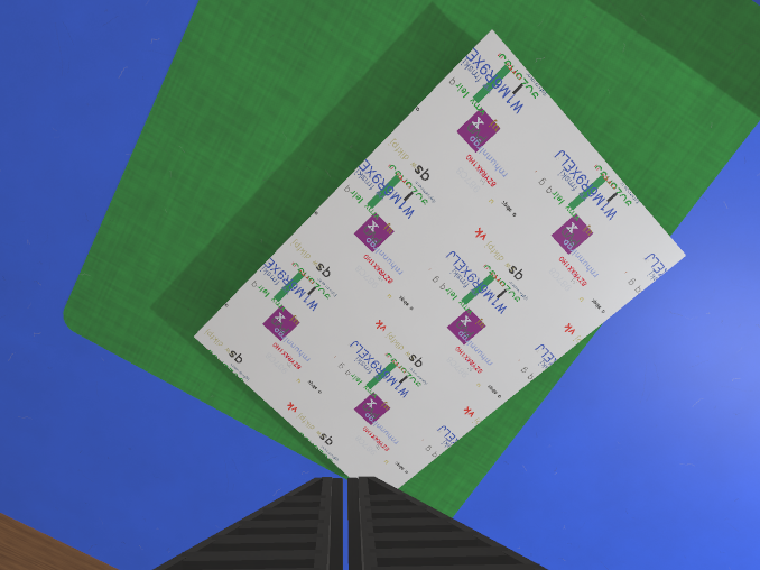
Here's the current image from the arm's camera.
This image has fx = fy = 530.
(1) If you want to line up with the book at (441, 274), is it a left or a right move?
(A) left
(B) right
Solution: B
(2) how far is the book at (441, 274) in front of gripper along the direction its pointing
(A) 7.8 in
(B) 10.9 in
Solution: A
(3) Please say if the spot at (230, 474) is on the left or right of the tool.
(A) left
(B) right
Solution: A
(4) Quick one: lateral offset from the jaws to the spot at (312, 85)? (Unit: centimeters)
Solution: Left: 1.7 cm.
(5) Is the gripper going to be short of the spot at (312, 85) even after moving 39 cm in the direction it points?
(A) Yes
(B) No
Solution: B
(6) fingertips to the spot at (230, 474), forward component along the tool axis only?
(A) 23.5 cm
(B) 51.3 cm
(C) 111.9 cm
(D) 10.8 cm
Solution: A
